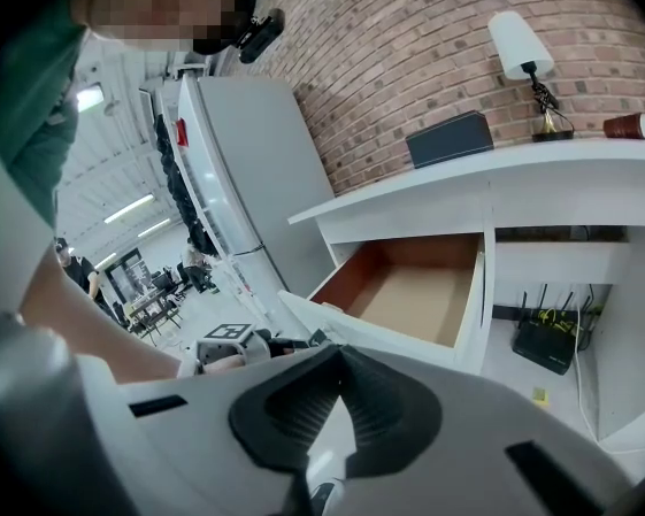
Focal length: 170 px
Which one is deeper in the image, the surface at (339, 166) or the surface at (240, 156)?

the surface at (339, 166)

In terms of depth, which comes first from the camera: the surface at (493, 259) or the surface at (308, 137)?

Closer: the surface at (493, 259)

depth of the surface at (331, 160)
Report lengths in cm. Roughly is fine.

Around 90 centimetres.

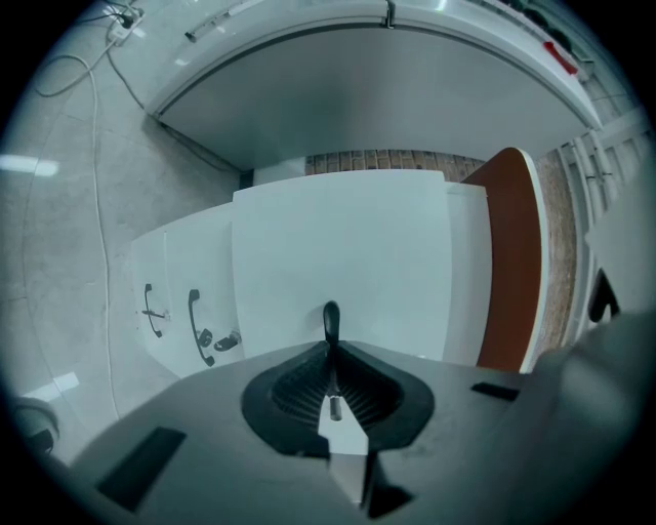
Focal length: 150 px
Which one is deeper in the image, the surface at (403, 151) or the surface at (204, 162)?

the surface at (403, 151)

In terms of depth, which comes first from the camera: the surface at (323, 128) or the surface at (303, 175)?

Closer: the surface at (323, 128)

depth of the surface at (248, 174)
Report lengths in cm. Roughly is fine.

Around 65 centimetres.

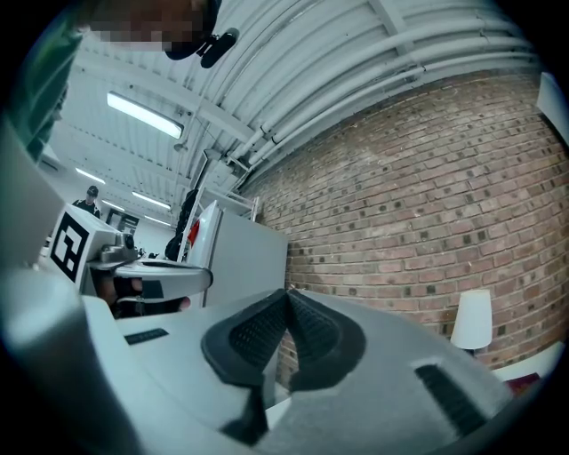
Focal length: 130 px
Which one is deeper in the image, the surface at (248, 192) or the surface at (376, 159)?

the surface at (248, 192)

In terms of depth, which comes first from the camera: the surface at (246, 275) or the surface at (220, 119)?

Closer: the surface at (246, 275)

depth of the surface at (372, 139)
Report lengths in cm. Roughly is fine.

Around 74 centimetres.

